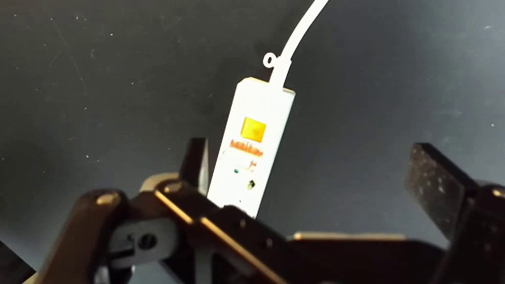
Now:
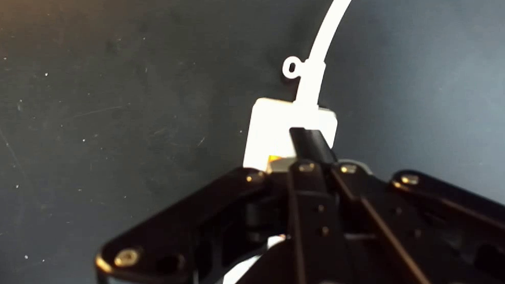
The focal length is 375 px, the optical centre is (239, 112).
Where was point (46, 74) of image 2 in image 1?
[111, 34]
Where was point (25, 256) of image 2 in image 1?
[87, 156]
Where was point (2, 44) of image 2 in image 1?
[83, 9]
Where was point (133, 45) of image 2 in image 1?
[171, 23]
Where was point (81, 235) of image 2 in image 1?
[124, 147]
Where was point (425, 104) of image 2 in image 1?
[364, 91]
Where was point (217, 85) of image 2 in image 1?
[225, 59]
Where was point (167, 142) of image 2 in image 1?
[187, 93]
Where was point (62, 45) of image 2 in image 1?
[124, 16]
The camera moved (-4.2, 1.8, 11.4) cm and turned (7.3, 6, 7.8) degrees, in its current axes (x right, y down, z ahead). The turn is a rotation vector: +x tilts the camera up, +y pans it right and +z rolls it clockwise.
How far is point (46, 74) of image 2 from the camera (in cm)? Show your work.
Match in image 1: (111, 34)
Lens distortion: small
Corrected for the turn = (111, 34) rotated by (-7.3, -6, -7.8) degrees = (61, 102)
Parallax in y = 102 − 74 = 28 px
Pixels from centre = 102 − 112 = -10 px
Depth = (focal length × move down − pixels from centre × move ahead) ÷ parallax = (375 × 1.8 − (-10) × 11.4) ÷ 28 = (675 − (-114)) ÷ 28 = 789 ÷ 28 = 28.2 cm
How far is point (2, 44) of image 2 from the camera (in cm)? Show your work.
Match in image 1: (83, 9)
Lens distortion: small
Corrected for the turn = (83, 9) rotated by (-7.3, -6, -7.8) degrees = (29, 80)
Parallax in y = 80 − 44 = 36 px
Pixels from centre = 80 − 112 = -32 px
Depth = (focal length × move down − pixels from centre × move ahead) ÷ parallax = (375 × 1.8 − (-32) × 11.4) ÷ 36 = (675 − (-364.8)) ÷ 36 = 1039.8 ÷ 36 = 28.9 cm
